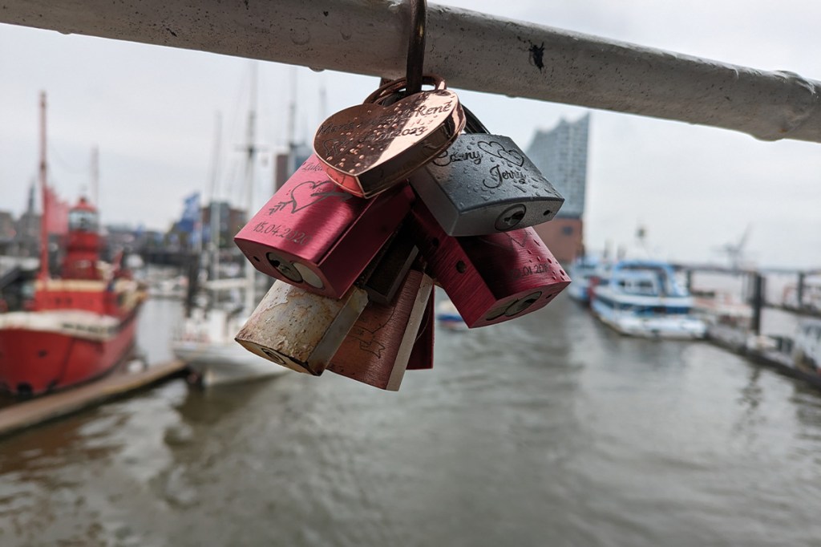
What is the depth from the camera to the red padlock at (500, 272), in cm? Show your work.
Opposite edges: (416, 201), (504, 322)
True size across the line of sight: about 13.2 cm
Apparent size = sqrt((504 - 416)^2 + (322 - 201)^2) = 150 px
Focal length: about 480 px
Depth = focal length * true size / apparent size = 480 * 13.2 / 150 = 42.2 cm
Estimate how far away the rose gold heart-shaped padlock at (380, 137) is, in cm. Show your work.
Opposite edges: (325, 173), (458, 97)
True size across the line of sight: about 11.5 cm
Apparent size = sqrt((458 - 325)^2 + (173 - 97)^2) = 153 px
Depth = focal length * true size / apparent size = 480 * 11.5 / 153 = 36.1 cm
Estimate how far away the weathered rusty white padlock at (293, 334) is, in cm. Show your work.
Opposite edges: (355, 286), (299, 372)
True size across the line of sight: about 8.8 cm
Apparent size = sqrt((355 - 299)^2 + (372 - 286)^2) = 103 px
Depth = focal length * true size / apparent size = 480 * 8.8 / 103 = 41.0 cm
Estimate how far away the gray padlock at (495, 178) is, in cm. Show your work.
Opposite edges: (463, 133), (538, 225)
True size across the line of sight: about 9.5 cm
Apparent size = sqrt((538 - 463)^2 + (225 - 133)^2) = 119 px
Depth = focal length * true size / apparent size = 480 * 9.5 / 119 = 38.3 cm
